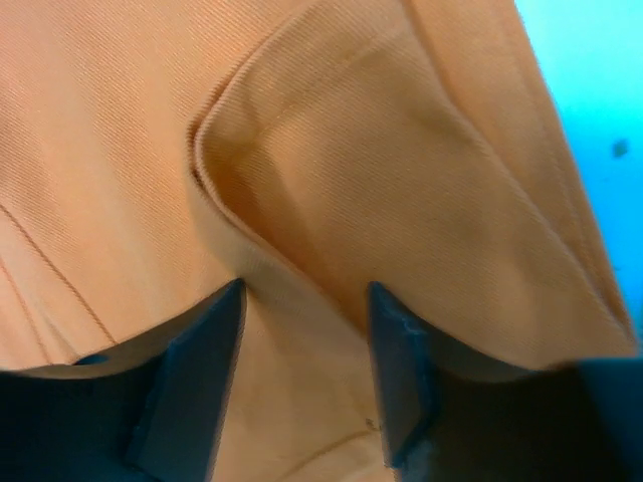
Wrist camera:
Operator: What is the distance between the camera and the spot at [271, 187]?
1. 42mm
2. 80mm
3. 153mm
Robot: 3.
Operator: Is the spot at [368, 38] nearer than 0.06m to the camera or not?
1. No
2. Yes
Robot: 1.
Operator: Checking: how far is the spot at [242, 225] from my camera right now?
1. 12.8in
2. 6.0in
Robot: 2.
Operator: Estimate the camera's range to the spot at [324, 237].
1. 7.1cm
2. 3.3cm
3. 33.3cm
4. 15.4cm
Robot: 4.
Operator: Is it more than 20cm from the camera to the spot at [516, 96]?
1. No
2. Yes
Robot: 1.
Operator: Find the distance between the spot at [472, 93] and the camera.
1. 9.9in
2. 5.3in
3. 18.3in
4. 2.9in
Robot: 2.
